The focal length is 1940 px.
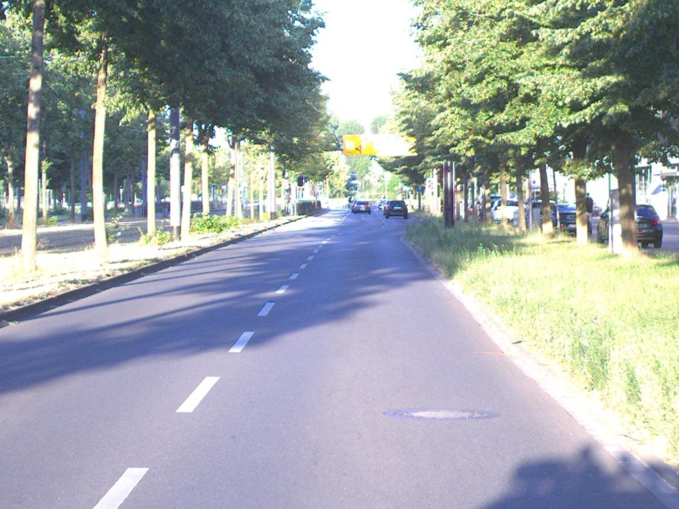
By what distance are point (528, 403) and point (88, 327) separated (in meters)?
9.16

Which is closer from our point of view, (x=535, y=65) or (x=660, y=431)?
(x=660, y=431)

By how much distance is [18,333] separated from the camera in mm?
21950

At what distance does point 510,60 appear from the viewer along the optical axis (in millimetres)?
40810

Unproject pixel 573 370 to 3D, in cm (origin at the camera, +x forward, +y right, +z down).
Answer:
(1788, 216, 106)

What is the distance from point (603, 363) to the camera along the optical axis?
54.4ft

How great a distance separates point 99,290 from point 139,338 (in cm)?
919

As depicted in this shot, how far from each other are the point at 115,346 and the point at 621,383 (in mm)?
7265

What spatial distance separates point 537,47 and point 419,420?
1180 inches

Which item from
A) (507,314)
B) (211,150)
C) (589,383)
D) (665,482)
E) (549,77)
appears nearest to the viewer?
(665,482)

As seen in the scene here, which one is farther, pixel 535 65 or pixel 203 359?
pixel 535 65

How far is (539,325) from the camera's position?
22.1 m

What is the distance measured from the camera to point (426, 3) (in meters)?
42.3

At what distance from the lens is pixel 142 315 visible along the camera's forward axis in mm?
25713

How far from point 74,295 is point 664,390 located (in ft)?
48.7

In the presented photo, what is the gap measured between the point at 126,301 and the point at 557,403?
1387 centimetres

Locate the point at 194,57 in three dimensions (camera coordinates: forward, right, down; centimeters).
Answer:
(4585, -345, -463)

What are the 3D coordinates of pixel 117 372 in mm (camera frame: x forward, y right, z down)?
(17563, -2001, 1056)

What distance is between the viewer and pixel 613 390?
1483cm

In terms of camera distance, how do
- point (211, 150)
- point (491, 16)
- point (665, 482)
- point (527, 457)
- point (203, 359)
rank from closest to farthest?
point (665, 482), point (527, 457), point (203, 359), point (491, 16), point (211, 150)

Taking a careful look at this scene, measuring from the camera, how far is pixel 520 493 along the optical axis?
10.2 meters

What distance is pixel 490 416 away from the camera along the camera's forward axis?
14.2 metres

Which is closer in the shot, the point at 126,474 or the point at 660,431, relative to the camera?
the point at 126,474
